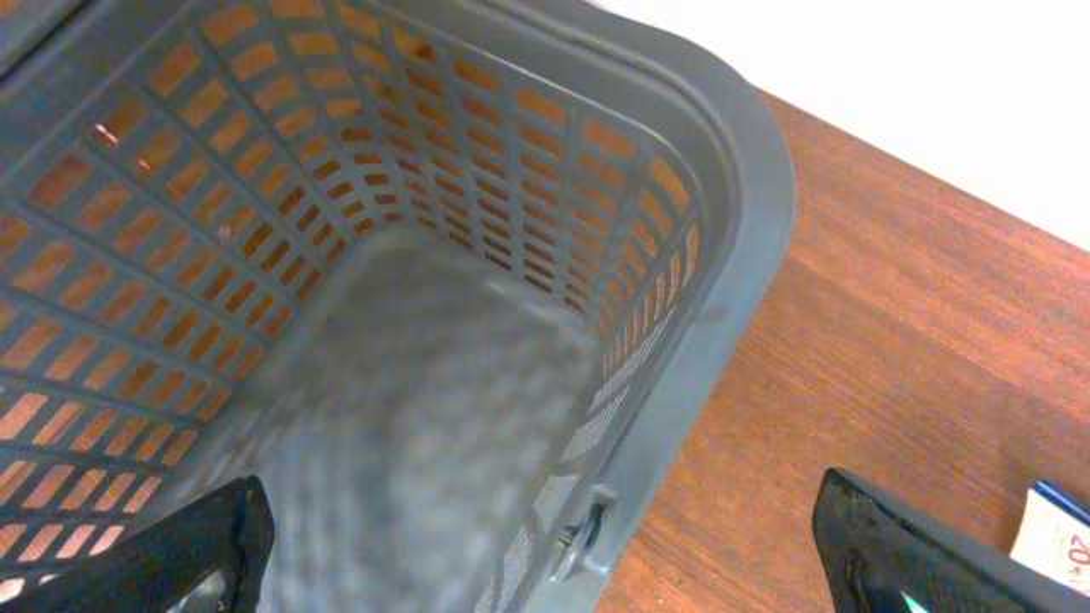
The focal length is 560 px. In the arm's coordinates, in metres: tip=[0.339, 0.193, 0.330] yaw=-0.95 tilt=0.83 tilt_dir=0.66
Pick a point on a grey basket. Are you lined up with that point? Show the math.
Grey basket: pixel (395, 223)
Going straight down, the gripper lands at: (551, 511)
Gap right in the picture ≈ -0.133 m
Gap up in the picture ≈ 0.221 m
Picture right, in the arm's axes = (cos(yaw), sin(yaw)) = (cos(-0.95), sin(-0.95)) = (0.582, -0.813)
Picture up, in the arm's axes = (-sin(yaw), cos(yaw)) = (0.813, 0.582)
Move = gap right × picture right + gap up × picture up = -0.133 × (0.582, -0.813) + 0.221 × (0.813, 0.582) = (0.102, 0.237) m
New position = tip + move = (0.339, 0.193) + (0.102, 0.237) = (0.441, 0.430) m
Length of the move = √(0.102² + 0.237²) = 0.258 m
Lined up (within 0.02 m)? 0.258 ≥ 0.02, so no
